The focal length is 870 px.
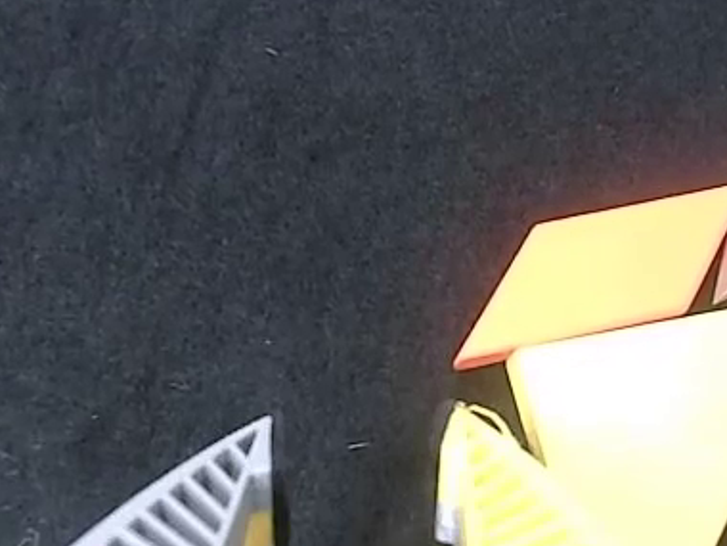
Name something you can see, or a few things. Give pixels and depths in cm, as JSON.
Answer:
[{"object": "yellow triangle", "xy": [657, 418], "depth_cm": 17.0}]

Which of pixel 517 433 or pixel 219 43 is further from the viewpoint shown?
pixel 219 43

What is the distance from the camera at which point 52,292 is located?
176mm

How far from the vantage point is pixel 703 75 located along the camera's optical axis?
209 millimetres

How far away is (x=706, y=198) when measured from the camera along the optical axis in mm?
192

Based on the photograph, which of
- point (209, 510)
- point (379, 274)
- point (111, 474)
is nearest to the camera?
point (209, 510)

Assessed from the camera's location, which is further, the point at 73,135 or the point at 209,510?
the point at 73,135

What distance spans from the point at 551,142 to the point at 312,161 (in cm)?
5.4

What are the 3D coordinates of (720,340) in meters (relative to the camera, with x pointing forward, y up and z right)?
(0.178, -0.014, 0.072)

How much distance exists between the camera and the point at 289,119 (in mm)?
197

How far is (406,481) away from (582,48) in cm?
11.1

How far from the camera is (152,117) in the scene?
19.4cm

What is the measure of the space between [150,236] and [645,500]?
11.2 centimetres

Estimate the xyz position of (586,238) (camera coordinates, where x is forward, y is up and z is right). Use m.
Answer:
(0.187, 0.007, 0.047)

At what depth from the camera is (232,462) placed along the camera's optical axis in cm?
12.4

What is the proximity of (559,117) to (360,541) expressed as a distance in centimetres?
10.4

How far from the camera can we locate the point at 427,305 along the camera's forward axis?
0.593 ft

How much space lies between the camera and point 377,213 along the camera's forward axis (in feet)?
0.619
